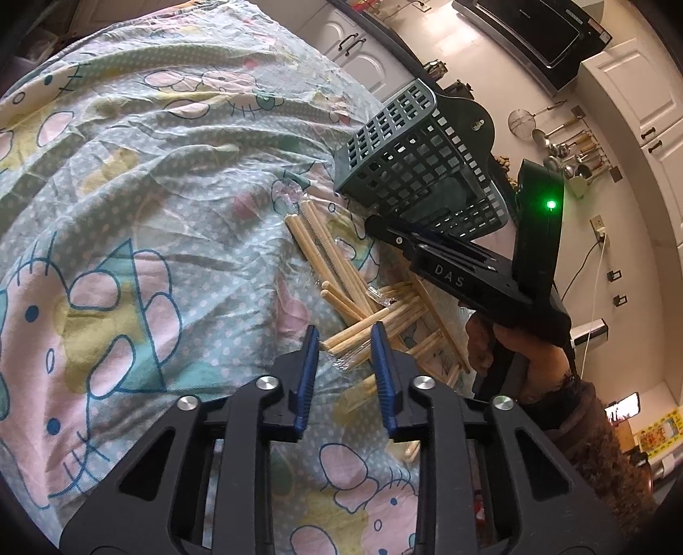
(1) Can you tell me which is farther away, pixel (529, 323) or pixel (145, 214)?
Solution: pixel (529, 323)
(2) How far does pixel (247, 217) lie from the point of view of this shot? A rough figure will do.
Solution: about 14 centimetres
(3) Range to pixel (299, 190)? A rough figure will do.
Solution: about 19 centimetres
